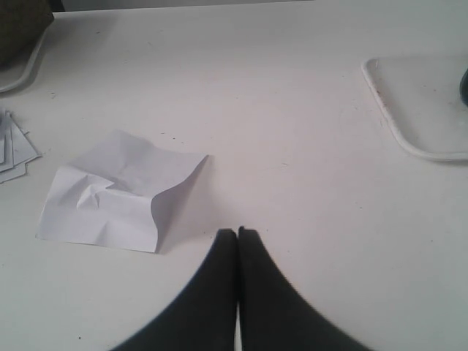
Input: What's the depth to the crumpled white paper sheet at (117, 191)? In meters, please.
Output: Around 0.293 meters.
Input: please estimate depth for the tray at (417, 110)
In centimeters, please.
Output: Close to 39.2 centimeters.
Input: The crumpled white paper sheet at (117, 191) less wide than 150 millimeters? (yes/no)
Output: yes
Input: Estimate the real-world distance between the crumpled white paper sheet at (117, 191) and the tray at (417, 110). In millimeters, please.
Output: About 319 millimeters.
